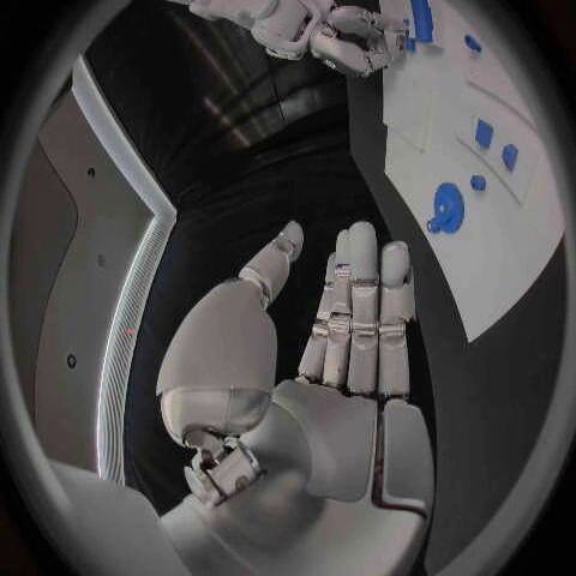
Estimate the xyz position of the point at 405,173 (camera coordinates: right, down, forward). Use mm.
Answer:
(239, -190, 254)

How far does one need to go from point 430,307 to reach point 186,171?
1.922m

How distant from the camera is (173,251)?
125.2 centimetres

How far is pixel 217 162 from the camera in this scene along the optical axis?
1.240 meters

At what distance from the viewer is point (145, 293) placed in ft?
3.734

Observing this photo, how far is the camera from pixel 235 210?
1096 mm

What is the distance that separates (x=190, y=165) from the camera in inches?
48.19

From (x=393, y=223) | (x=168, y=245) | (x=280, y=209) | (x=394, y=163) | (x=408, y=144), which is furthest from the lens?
(x=168, y=245)

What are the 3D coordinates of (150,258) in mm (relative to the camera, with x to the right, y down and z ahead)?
(-1314, -222, 1195)

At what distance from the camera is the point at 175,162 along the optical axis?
1.165 metres

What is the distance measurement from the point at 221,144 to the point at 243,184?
0.378 metres

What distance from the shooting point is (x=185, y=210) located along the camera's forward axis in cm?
144.0

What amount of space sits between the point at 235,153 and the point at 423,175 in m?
1.447

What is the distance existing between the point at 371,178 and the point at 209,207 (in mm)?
1289

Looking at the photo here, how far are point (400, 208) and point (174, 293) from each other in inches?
53.32

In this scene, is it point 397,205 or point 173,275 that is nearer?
point 397,205

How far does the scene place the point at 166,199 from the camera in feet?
4.396

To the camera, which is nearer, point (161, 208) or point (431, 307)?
point (431, 307)

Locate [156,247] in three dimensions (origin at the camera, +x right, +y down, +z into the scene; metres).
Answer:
(-1.297, -0.313, 1.254)

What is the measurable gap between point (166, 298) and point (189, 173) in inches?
39.91

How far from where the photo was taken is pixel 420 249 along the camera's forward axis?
26.8cm

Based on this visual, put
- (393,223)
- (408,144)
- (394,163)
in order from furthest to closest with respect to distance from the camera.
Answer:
(393,223) → (394,163) → (408,144)

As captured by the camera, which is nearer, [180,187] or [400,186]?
[400,186]
